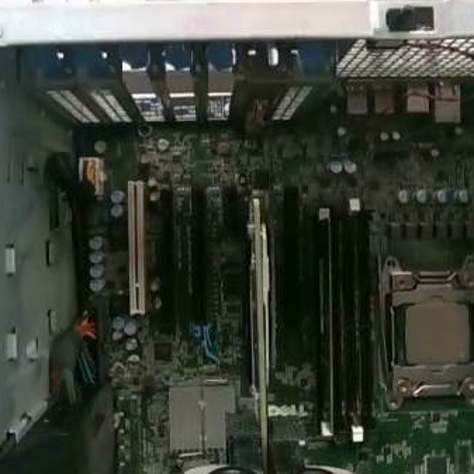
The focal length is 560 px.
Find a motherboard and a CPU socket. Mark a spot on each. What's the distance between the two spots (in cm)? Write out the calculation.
Motherboard: at (300, 282), depth ≈ 37.4 cm
CPU socket: at (433, 318), depth ≈ 37.1 cm
Gap across the image ≈ 9.2 cm
Depth gap = 37.4 - 37.1 = 0.3 cm
Straight-line distance = √(gap across the image² + depth gap²) = √(9.2² + 0.3²) = 9.2 cm
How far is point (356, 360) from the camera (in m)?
0.373
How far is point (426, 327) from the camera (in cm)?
37.0
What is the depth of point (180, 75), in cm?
26.5
